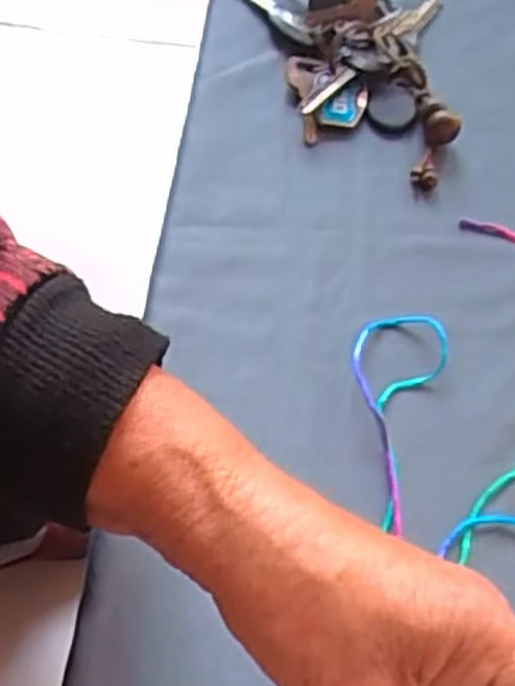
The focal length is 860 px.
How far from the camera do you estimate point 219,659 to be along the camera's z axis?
13.13 inches

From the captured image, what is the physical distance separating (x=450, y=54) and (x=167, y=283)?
21.9 centimetres

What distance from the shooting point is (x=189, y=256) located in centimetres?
42.2

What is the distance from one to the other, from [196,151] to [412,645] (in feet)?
0.988

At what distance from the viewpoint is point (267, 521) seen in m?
0.237

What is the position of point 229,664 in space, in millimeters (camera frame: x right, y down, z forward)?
(-11, 128, 334)

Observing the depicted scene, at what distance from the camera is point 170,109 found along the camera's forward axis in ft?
3.857

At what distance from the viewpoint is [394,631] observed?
0.224 metres

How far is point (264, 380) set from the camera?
0.388m

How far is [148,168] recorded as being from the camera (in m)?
1.240

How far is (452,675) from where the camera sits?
227 millimetres

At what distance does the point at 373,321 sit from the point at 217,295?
0.074 m

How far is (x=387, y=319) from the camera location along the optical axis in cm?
41.0

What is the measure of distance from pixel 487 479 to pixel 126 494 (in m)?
0.187

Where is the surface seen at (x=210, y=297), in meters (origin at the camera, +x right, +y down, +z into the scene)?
(-0.023, -0.021, 0.411)

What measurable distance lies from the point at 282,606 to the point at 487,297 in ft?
0.780

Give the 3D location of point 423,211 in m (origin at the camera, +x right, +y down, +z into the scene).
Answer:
(0.084, -0.066, 0.445)

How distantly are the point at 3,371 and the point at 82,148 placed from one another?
1.019m
